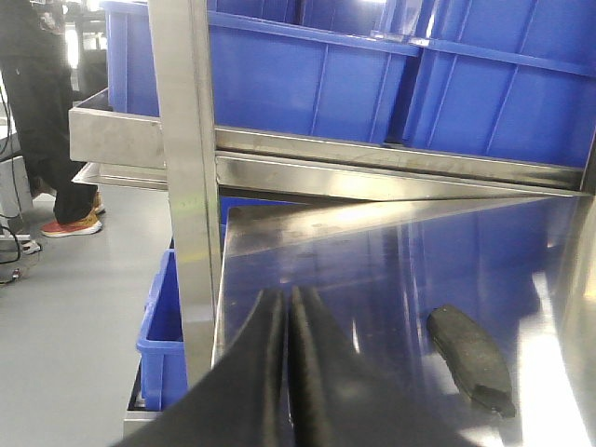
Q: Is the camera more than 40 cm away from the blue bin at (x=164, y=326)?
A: Yes
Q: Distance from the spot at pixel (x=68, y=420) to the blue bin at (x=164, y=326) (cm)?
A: Around 61.7 cm
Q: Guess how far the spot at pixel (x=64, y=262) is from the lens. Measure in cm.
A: Around 206.6 cm
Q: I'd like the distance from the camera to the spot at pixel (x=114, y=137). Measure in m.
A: Around 0.622 m
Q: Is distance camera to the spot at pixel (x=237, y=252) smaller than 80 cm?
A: Yes
